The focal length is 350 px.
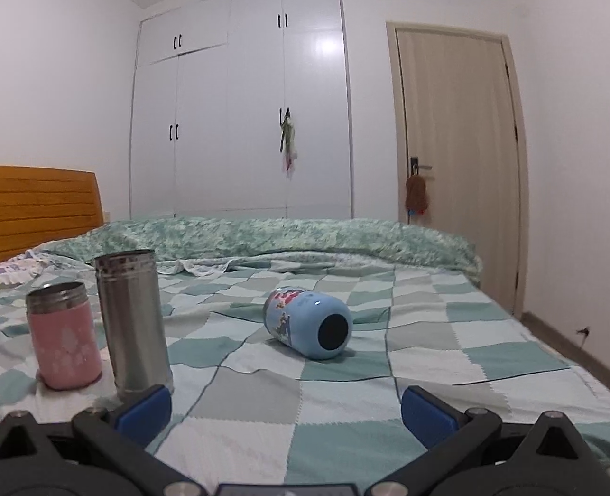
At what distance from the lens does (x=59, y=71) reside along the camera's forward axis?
1.71 metres

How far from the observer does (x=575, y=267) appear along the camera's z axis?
152.2 cm

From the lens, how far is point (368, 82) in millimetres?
2232

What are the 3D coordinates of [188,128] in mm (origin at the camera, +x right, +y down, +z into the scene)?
(-863, -936, 2483)

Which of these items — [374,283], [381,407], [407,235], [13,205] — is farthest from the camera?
[13,205]

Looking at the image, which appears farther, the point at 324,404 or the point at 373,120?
the point at 373,120

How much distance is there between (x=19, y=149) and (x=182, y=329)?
6.203 feet

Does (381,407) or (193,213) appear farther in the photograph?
(193,213)

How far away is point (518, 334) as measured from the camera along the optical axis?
0.42 meters

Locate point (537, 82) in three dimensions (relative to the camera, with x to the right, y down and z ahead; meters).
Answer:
(1.525, -1.163, 1.772)

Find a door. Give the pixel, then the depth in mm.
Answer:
(457, 152), 2164 mm

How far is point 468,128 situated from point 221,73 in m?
1.81

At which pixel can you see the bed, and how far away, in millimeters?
[334, 412], 277 millimeters

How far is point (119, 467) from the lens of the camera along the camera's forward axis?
0.177ft

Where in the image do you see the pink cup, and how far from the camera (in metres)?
(65, 337), 0.301 metres

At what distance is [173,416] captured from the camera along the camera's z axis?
0.27 meters

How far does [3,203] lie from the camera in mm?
1338

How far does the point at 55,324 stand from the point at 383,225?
1.12 meters

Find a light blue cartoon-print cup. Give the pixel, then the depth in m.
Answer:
(309, 323), 0.408 m

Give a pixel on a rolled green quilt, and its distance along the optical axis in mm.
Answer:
[288, 240], 1177 mm

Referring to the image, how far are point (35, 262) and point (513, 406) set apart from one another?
1.59 m

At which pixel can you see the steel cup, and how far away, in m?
(133, 323), 0.294 m

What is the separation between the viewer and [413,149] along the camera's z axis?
2.22m
